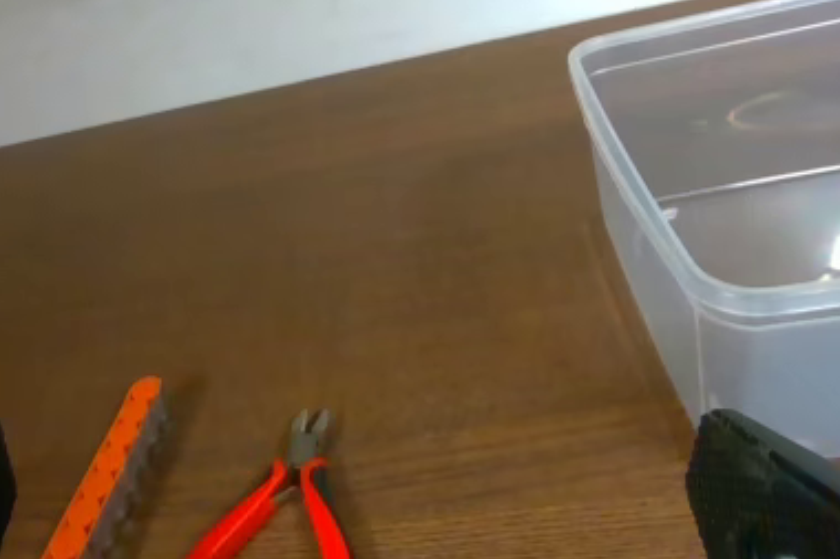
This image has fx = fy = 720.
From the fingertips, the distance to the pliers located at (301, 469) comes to 22 cm.
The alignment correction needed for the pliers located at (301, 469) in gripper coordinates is 2 cm to the left and 16 cm down.
